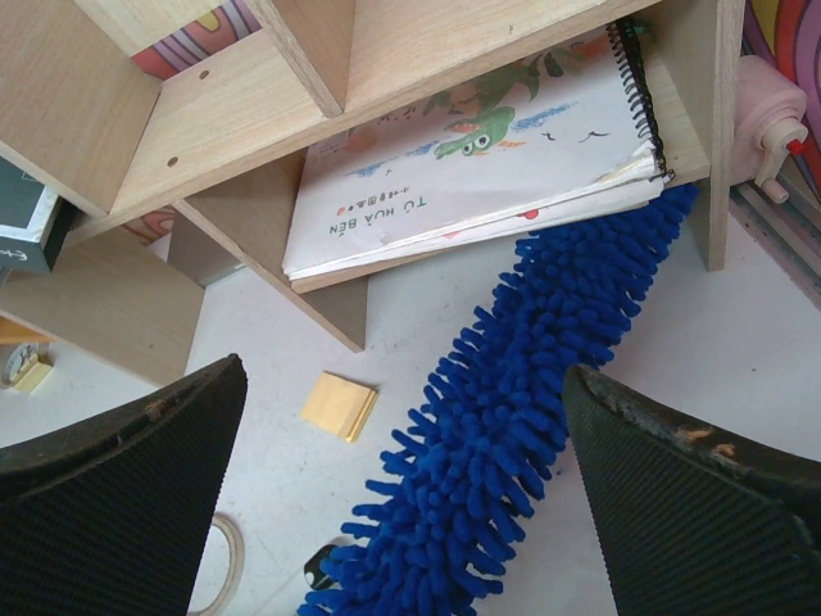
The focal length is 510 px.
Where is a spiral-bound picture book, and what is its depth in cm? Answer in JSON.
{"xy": [543, 141], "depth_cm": 34.7}
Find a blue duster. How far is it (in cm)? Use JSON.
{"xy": [475, 456], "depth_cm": 28.4}
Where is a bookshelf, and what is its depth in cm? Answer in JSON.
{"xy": [207, 141], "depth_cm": 33.0}
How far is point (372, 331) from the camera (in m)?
0.52
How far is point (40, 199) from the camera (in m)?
0.32
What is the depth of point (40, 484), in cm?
6.7
